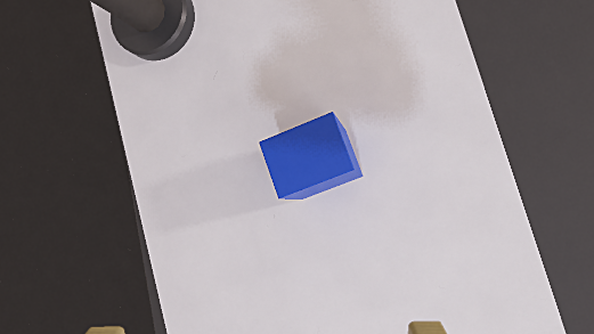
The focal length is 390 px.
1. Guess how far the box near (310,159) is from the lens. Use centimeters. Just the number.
30.8
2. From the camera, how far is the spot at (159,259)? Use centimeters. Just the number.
42.4
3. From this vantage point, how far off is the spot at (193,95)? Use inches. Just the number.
17.0
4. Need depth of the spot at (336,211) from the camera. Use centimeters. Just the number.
38.1
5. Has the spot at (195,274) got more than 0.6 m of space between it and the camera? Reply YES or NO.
NO
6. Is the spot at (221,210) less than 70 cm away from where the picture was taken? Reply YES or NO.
YES
